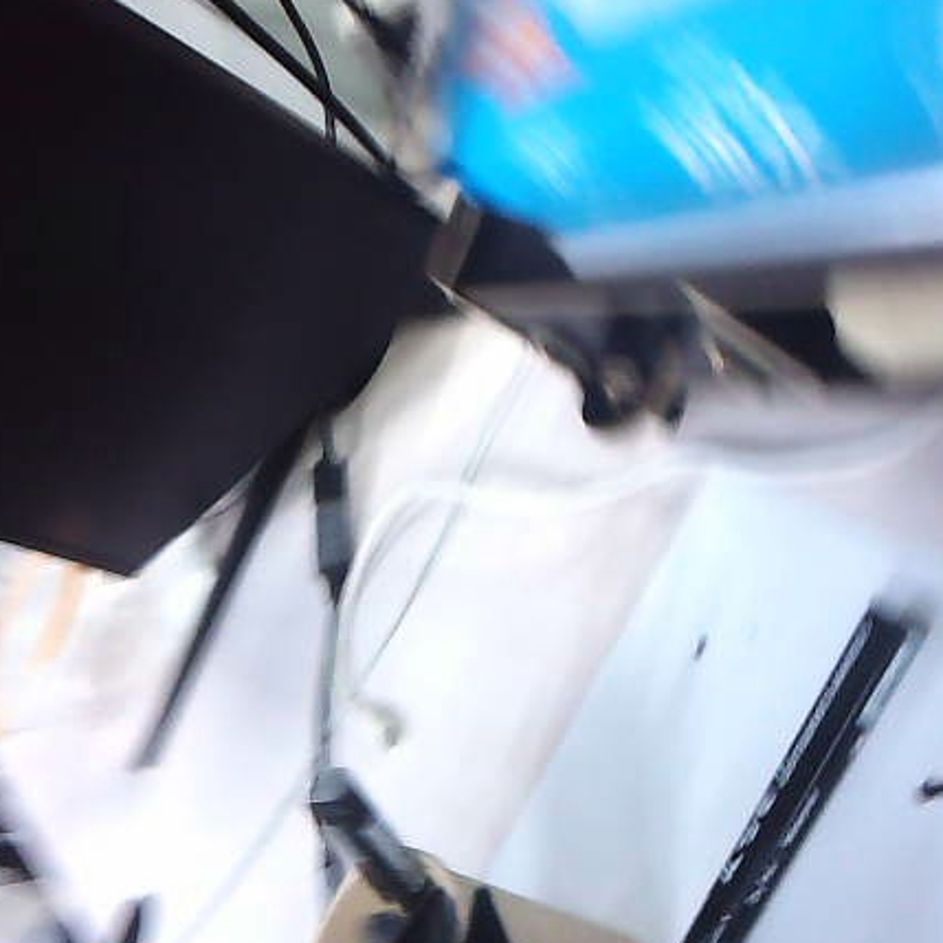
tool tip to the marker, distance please 21.7cm
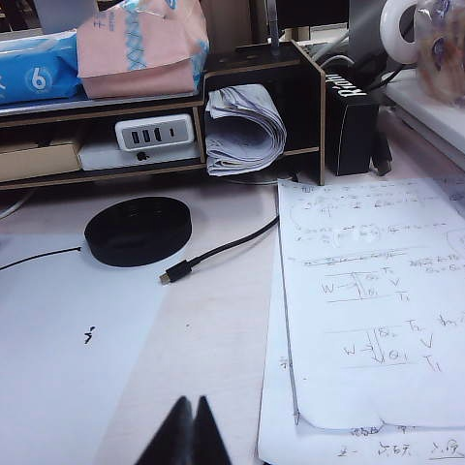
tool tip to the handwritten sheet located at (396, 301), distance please 25.1cm
